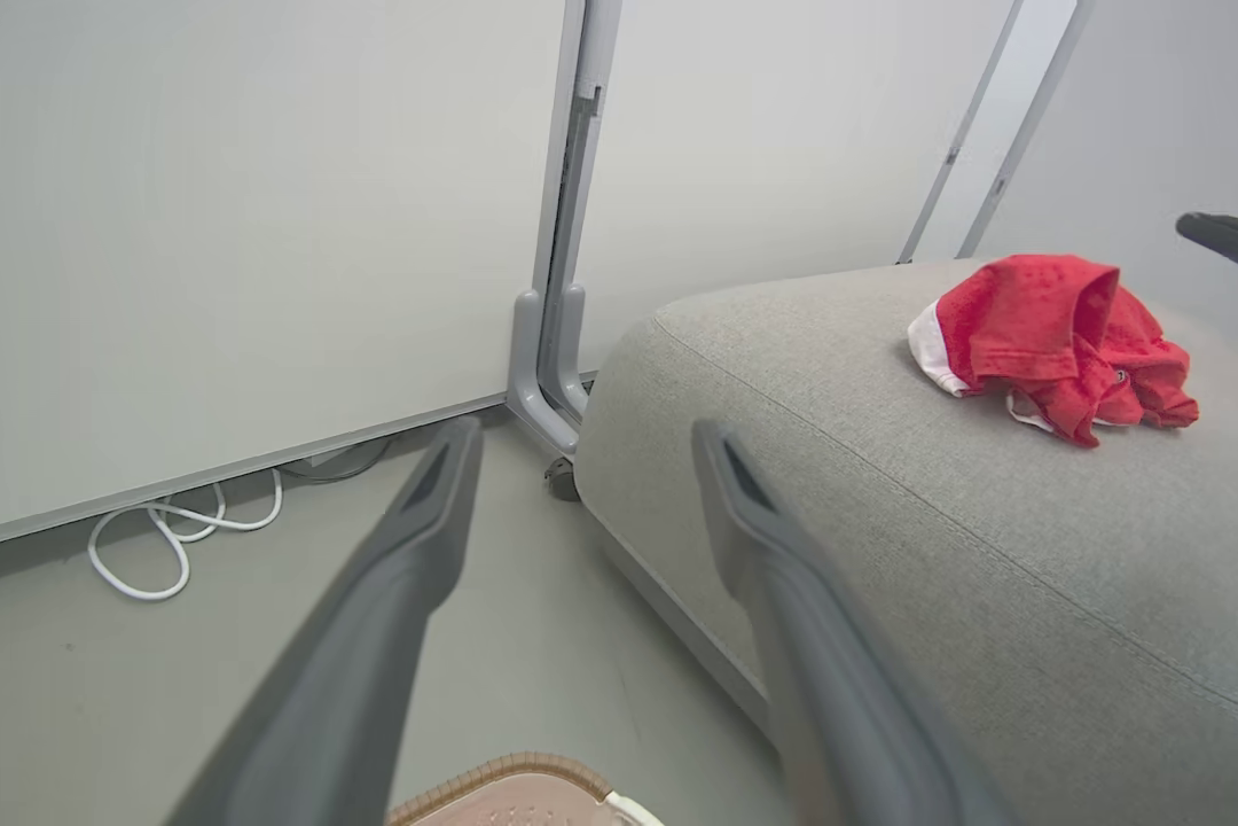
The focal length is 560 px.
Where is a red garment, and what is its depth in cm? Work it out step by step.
Position in the image: (1050, 330)
Edges: (1044, 256), (1086, 445)
Size in the image = sqrt((1086 - 1044)^2 + (445 - 256)^2) = 194 px
True size: about 13.7 cm
Distance from the camera = focal length * true size / size in the image = 560 * 13.7 / 194 = 39.5 cm
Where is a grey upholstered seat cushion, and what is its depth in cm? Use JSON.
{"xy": [1096, 586], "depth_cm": 30.3}
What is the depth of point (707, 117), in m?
0.820
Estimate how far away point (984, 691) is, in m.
0.316
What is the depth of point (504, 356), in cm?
82.1
